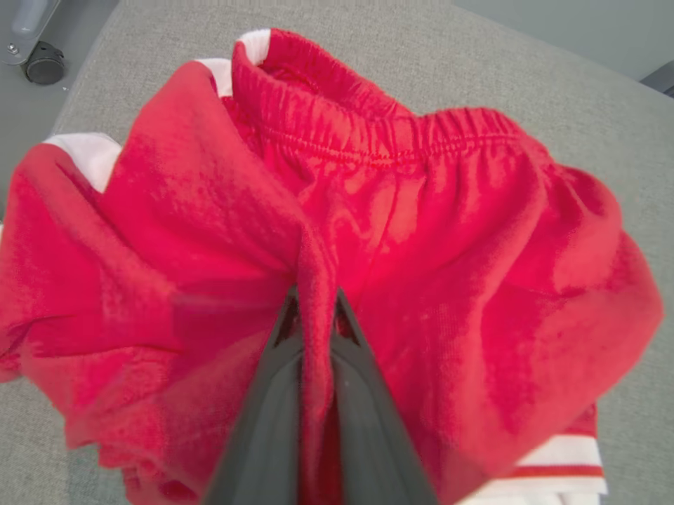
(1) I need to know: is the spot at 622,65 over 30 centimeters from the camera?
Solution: yes
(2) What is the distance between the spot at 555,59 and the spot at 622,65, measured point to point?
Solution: 39.7 centimeters
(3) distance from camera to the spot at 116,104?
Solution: 17.6 centimeters
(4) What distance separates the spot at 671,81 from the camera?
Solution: 56.2 centimeters
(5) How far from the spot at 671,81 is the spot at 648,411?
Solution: 62.6 centimeters
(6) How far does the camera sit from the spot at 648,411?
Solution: 21.1 centimeters
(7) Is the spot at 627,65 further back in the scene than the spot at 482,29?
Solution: yes
